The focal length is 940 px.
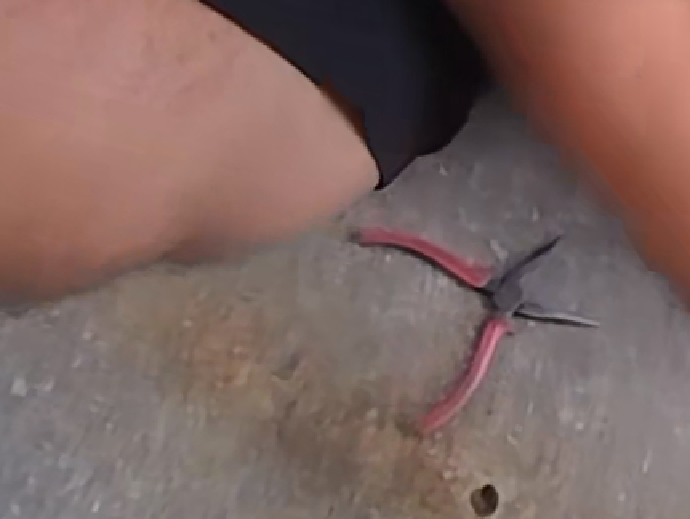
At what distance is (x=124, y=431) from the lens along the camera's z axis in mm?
569

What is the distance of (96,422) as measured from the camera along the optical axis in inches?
22.50

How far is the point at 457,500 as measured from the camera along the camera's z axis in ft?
1.795

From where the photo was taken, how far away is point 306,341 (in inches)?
23.14

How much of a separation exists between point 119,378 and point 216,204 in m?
0.368

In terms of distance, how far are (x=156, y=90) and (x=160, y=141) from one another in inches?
0.47

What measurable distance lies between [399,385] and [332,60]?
0.344m

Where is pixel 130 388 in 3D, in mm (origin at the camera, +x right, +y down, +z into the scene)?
(-129, 78, 579)

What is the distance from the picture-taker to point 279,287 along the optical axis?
0.602m

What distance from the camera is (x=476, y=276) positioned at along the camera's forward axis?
593 millimetres

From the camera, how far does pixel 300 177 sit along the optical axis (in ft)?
0.844

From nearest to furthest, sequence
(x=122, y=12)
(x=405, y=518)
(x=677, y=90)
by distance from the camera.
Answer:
(x=122, y=12), (x=677, y=90), (x=405, y=518)

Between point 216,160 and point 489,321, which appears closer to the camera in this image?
point 216,160

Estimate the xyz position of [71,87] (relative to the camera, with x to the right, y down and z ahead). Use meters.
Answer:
(-0.060, -0.038, 0.208)

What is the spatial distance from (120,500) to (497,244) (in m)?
0.279

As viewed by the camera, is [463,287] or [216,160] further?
[463,287]

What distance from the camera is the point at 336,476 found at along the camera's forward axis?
1.831ft

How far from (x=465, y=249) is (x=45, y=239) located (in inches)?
16.37

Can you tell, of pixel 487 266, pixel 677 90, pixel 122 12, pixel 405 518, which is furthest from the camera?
pixel 487 266

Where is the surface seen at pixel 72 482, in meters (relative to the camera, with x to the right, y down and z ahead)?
(-0.158, 0.130, 0.560)

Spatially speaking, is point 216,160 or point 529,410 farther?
point 529,410

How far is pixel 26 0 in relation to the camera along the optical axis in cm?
20.7

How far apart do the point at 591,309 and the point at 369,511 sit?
186 mm
